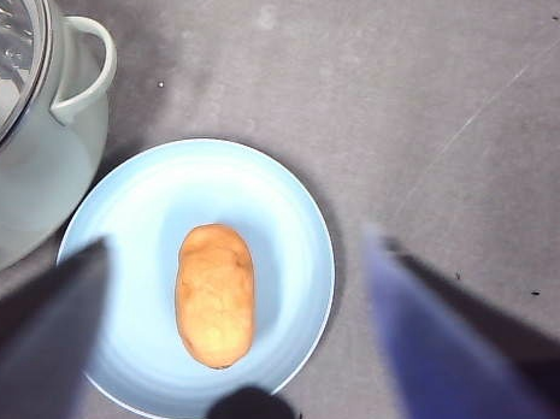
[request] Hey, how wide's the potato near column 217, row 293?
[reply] Approximately 0.052 meters.
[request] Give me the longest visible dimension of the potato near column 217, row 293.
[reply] It's 0.093 meters long.
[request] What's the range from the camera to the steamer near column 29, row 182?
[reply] 0.343 meters, roughly.
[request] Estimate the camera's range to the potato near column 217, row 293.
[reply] Maybe 0.345 meters.
